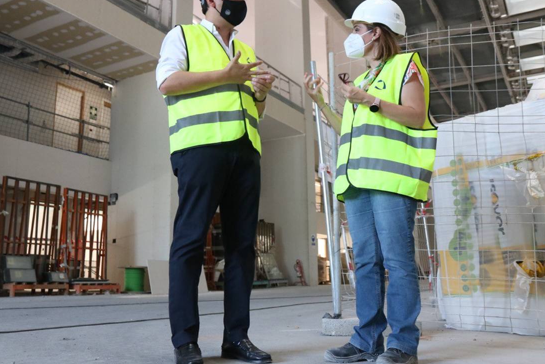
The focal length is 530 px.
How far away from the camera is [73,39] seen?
8602mm

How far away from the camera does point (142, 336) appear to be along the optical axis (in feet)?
8.55

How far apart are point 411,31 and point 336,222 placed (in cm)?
1152

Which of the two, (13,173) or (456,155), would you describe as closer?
(456,155)

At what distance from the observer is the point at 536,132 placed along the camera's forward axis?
3.07 metres

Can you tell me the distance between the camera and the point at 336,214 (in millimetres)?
3115

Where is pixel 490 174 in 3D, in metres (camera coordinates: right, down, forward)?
(1.31, -0.05, 3.18)

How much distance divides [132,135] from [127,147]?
10.0 inches

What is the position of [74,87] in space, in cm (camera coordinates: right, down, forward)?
(-423, -202, 1110)

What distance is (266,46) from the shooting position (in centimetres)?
1411

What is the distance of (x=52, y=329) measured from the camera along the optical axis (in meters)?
2.82

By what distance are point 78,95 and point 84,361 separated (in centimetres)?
1035

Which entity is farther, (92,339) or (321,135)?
(321,135)

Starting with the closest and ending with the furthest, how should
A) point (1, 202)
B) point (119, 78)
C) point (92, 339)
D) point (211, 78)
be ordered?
point (211, 78) → point (92, 339) → point (1, 202) → point (119, 78)

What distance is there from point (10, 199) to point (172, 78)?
8346mm

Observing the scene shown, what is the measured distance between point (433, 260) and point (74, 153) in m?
7.39

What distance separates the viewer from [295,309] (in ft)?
16.1

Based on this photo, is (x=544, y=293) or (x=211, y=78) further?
(x=544, y=293)

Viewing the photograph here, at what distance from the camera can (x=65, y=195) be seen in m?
9.15

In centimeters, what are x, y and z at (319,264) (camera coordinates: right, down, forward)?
(134, 235, 1523)

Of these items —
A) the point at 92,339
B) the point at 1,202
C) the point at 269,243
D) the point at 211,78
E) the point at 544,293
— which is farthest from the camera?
the point at 269,243

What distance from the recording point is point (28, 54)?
952cm

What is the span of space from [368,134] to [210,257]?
981 centimetres
